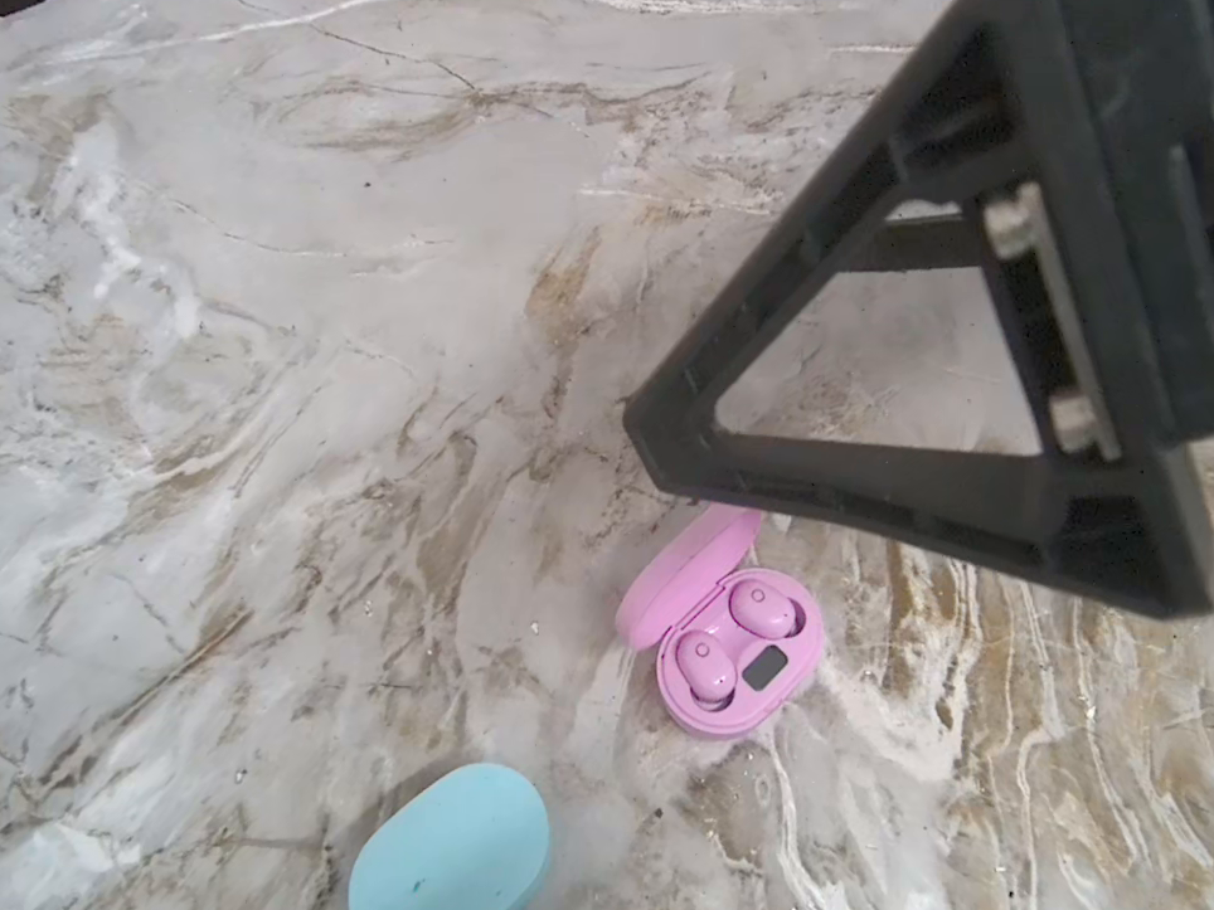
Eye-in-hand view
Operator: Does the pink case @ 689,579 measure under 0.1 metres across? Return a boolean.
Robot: true
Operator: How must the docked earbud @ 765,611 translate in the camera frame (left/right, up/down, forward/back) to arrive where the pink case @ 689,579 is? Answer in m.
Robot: 0.024 metres to the left, then 0.009 metres up, then 0.000 metres back
